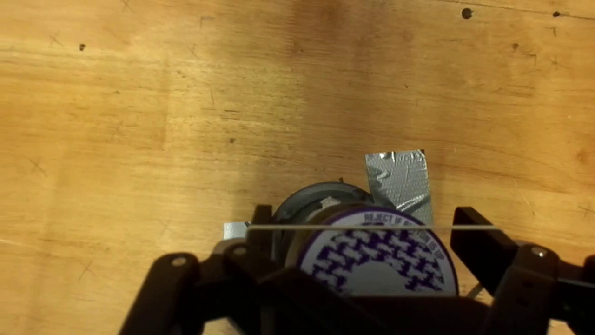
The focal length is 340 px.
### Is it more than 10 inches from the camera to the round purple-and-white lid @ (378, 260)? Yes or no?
no

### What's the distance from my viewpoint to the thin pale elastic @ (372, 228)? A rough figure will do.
about 5 inches

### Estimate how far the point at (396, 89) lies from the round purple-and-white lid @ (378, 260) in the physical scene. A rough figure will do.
about 7 inches

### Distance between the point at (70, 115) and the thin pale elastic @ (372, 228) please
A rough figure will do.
about 10 inches

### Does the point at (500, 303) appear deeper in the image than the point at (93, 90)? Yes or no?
no

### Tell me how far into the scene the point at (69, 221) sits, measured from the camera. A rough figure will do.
about 10 inches

